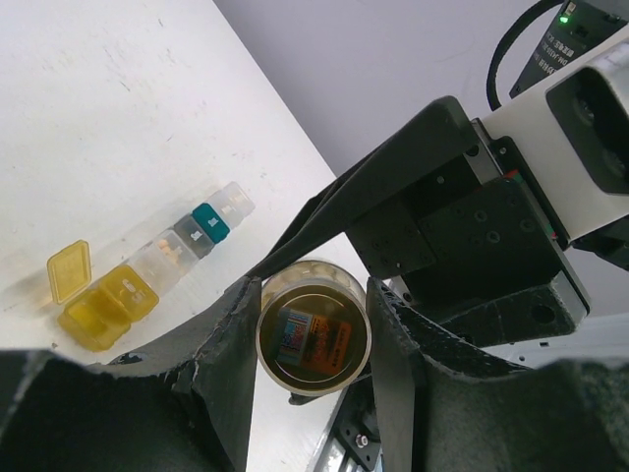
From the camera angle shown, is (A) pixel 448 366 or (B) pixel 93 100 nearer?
(A) pixel 448 366

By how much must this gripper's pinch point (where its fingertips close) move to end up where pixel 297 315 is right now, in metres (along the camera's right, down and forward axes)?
(-0.006, 0.008, -0.018)

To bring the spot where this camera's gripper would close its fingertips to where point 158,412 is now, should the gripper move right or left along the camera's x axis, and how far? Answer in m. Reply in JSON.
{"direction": "left", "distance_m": 0.022}

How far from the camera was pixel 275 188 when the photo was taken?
529 millimetres

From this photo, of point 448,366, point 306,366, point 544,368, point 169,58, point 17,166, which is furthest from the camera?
point 169,58

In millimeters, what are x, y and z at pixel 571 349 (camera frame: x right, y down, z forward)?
(250, 107, 371)

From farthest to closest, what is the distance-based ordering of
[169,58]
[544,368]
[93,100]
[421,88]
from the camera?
[421,88] > [169,58] > [93,100] > [544,368]

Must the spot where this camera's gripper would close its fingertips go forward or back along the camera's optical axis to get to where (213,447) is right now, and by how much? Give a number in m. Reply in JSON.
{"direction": "back", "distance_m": 0.069}

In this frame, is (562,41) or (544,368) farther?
(562,41)

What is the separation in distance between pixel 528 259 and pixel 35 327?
29.5 cm

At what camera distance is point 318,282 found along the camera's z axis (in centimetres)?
13.3

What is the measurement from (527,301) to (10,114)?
14.97 inches

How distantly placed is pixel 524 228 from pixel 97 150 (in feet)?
1.154

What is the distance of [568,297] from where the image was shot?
140mm

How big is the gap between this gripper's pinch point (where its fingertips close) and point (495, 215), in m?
0.077

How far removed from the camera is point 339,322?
0.132m

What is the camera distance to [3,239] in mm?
264

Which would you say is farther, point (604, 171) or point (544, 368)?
point (604, 171)

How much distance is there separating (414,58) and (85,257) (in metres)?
0.545

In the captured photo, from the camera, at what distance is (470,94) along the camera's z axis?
58.9 cm

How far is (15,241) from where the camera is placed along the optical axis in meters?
0.269

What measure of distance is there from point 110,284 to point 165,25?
389 millimetres

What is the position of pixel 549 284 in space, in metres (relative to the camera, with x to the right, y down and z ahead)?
(0.085, 0.016, 0.138)

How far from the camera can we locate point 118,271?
0.948ft

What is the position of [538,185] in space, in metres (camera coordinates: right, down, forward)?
(0.089, -0.022, 0.152)

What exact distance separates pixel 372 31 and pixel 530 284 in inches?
22.30

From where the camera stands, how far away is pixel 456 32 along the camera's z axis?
562 mm
